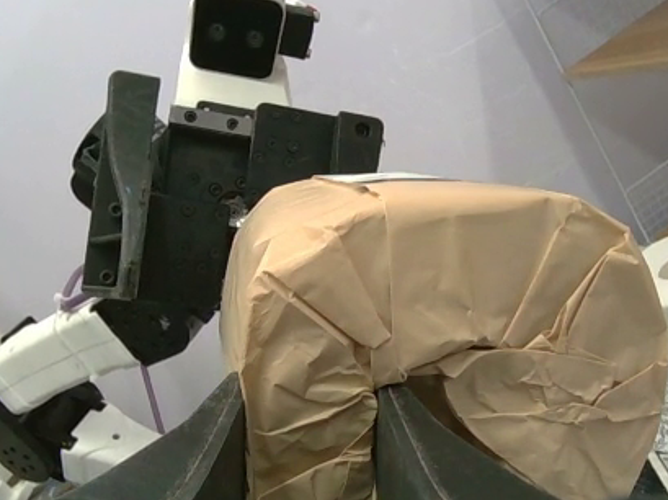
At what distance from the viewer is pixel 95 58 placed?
732 millimetres

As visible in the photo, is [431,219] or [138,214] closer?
[431,219]

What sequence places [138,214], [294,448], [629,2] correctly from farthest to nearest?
[629,2]
[138,214]
[294,448]

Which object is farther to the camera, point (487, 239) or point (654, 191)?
point (654, 191)

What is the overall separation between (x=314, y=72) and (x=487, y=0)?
217 mm

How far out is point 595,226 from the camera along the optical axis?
0.447 feet

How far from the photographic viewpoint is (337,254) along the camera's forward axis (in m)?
0.125

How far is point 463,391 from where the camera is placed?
132 mm

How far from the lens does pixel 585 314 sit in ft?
0.444

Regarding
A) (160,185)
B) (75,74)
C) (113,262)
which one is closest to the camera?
(113,262)

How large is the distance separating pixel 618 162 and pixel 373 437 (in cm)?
80.2

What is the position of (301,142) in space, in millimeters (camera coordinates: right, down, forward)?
(-16, -50, 308)

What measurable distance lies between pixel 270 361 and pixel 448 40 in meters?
0.718

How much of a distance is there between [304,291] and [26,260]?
0.745 metres

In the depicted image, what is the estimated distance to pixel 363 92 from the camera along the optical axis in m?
0.776

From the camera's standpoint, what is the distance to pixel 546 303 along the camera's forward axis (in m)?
0.134

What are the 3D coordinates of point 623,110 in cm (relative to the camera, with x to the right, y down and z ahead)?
(35.9, -17.3, 81.9)

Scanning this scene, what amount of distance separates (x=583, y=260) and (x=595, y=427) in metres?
0.038

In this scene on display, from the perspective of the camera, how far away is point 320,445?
0.126 m

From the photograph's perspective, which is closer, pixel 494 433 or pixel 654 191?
pixel 494 433

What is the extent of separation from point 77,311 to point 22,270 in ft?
1.201

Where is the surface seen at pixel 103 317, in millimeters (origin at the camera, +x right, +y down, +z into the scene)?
(-161, 47, 441)

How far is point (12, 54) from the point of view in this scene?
0.720 meters
